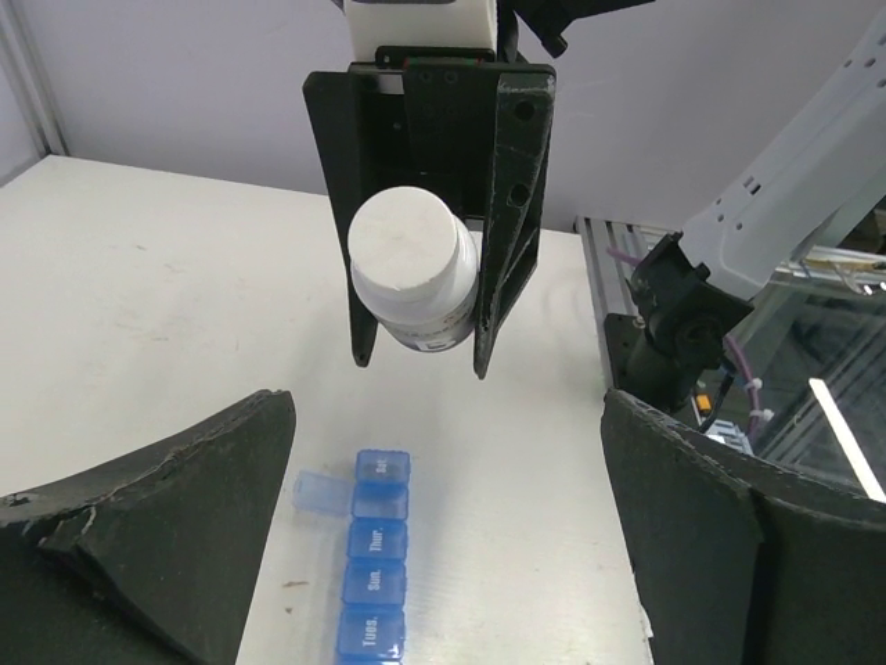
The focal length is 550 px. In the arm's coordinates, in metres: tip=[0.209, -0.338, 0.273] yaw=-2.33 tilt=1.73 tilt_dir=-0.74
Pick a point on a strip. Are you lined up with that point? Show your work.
Strip: at (374, 554)
Where the gripper would land if lowered straight down: below the picture
Gap right in the picture ~ -0.024 m
Gap up in the picture ~ 0.069 m
Picture right, in the arm's axes = (cos(yaw), sin(yaw)) = (cos(-2.33), sin(-2.33)) = (-0.688, -0.725)
Picture up, in the arm's axes = (-sin(yaw), cos(yaw)) = (0.725, -0.688)
Move = gap right * picture right + gap up * picture up = -0.024 * (-0.688, -0.725) + 0.069 * (0.725, -0.688) = (0.067, -0.030) m
Goal = tip + move = (0.209, -0.338) + (0.067, -0.030) = (0.276, -0.368) m
Length of the move = sqrt(0.067**2 + (-0.030)**2) = 0.073 m
Lined up (within 0.02 m)? 0.073 >= 0.02, so no
